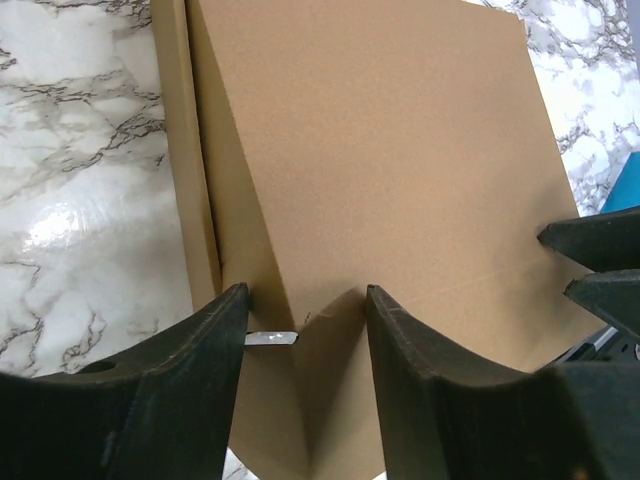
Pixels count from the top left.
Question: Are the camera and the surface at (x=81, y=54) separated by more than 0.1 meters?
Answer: Yes

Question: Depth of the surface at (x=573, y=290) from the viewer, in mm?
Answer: 183 millimeters

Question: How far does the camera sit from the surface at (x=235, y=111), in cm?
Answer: 14.5 centimeters

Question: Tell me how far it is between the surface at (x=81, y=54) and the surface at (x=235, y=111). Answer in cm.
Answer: 12.6 centimeters

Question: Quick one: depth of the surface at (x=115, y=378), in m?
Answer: 0.062 meters

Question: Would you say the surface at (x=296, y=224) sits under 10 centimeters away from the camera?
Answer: No

